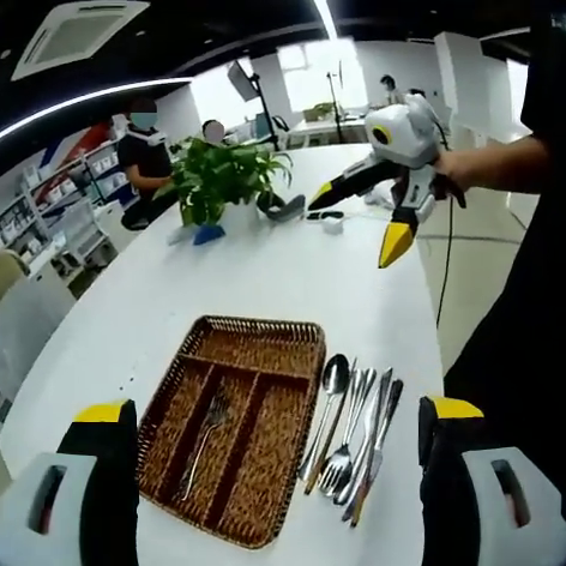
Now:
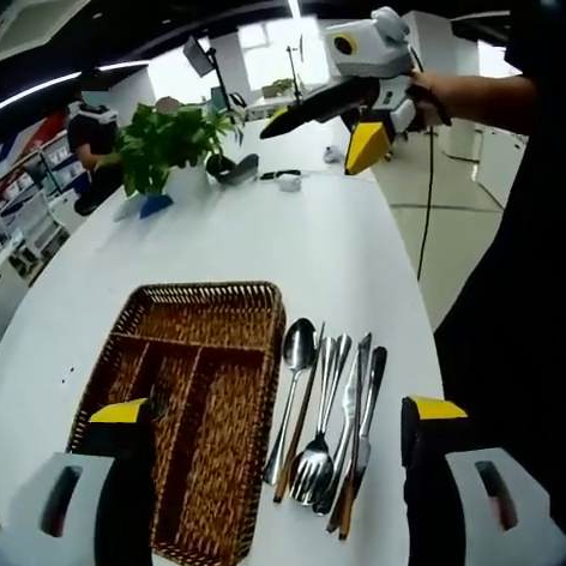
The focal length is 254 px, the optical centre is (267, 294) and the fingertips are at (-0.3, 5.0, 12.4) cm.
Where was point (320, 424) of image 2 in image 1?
[346, 436]
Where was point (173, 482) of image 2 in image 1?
[227, 475]
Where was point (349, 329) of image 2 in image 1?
[375, 364]
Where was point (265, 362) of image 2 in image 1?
[309, 387]
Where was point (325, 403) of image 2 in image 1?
[351, 420]
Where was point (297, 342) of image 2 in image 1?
[334, 373]
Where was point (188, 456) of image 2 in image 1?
[240, 455]
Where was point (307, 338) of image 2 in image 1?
[342, 370]
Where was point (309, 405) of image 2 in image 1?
[339, 421]
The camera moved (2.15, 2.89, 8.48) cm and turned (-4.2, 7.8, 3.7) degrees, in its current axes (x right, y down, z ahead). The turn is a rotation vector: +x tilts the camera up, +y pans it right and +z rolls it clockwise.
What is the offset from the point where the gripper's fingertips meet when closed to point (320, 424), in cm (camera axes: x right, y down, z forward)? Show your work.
Match in image 1: (346, 436)
Lens distortion: too large to triangulate
Depth ~ 24.7 cm
Right of the camera ~ 5.8 cm
Down from the camera ~ 14.2 cm
From the fingertips = (right, down, depth) - fingertips = (5.8, 14.2, 24.7) - (-0.3, 5.0, 12.4) = (6.1, 9.2, 12.3) cm
Between the fingers? no
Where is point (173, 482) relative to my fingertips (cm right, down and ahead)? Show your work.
Match in image 1: (227, 475)
Lens distortion: too large to triangulate
Depth ~ 20.1 cm
Right of the camera ~ -10.0 cm
Down from the camera ~ 20.0 cm
From the fingertips = (right, down, depth) - fingertips = (-10.0, 20.0, 20.1) - (-0.3, 5.0, 12.4) = (-9.7, 15.0, 7.7) cm
Between the fingers? no
